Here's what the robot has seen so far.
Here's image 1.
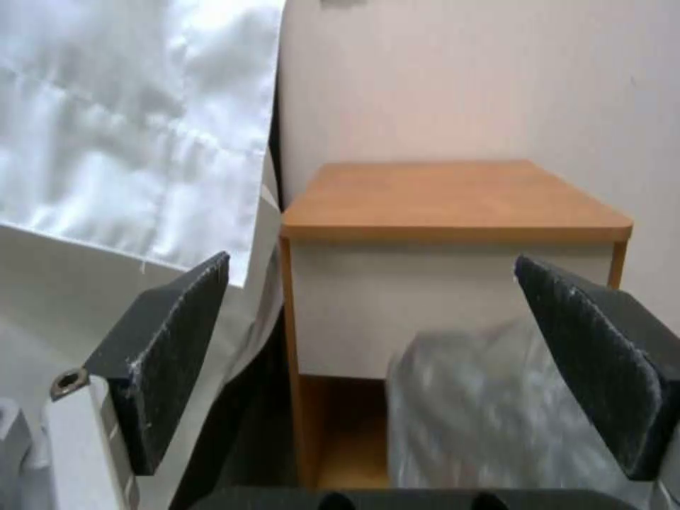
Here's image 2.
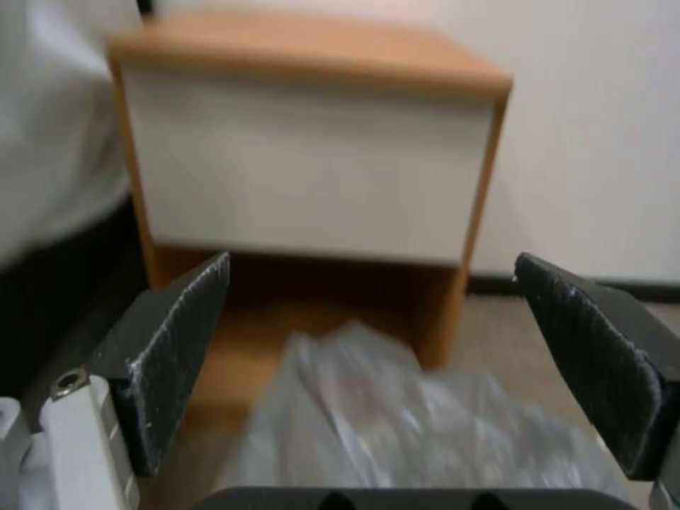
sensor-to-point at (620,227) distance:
77.1 centimetres
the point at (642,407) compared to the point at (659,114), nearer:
the point at (642,407)
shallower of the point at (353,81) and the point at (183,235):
the point at (353,81)
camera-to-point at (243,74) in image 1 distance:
15.1 centimetres
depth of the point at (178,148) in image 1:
15.5 centimetres
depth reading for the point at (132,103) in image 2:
32.7 centimetres
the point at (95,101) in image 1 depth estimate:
14.1 centimetres
